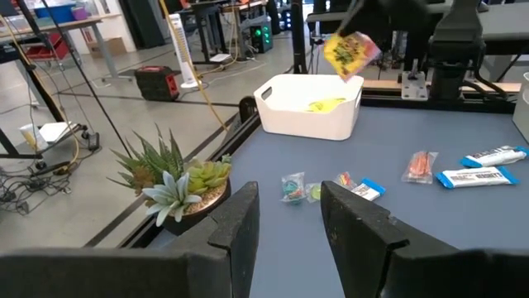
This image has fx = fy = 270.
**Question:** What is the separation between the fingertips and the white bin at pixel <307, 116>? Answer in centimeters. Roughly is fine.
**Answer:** The gap is 39 cm.

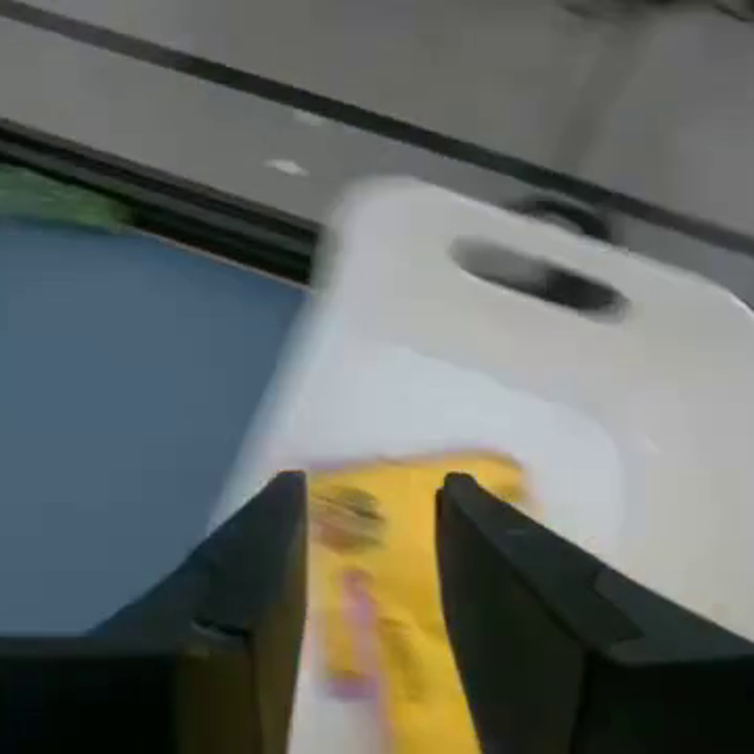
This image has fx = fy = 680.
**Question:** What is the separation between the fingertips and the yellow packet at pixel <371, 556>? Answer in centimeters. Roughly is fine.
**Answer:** The gap is 12 cm.

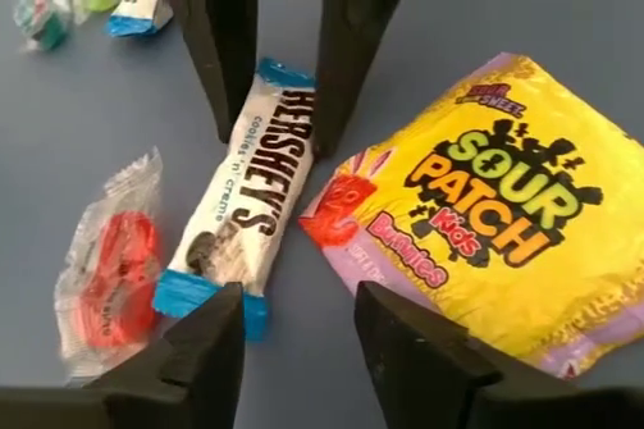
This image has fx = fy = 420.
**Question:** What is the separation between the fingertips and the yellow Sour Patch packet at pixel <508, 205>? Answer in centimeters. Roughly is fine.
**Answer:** The gap is 5 cm.

